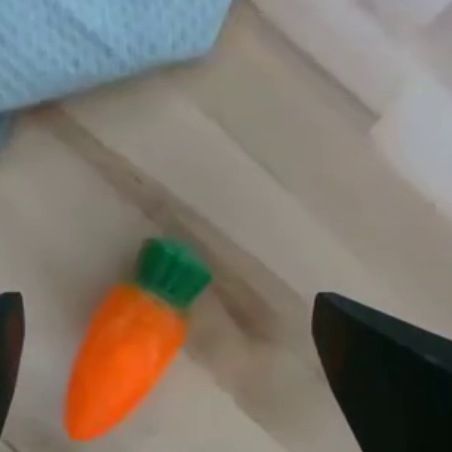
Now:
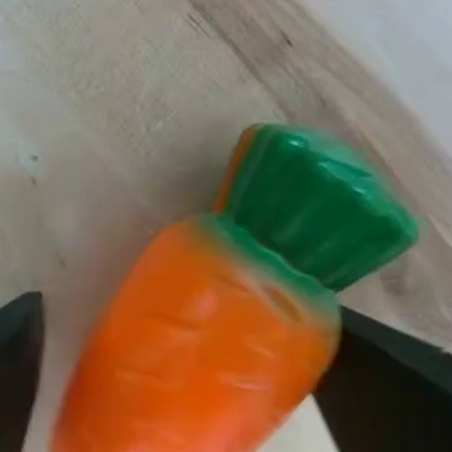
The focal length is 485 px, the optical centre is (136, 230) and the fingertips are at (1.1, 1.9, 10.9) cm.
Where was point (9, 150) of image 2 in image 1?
[46, 262]
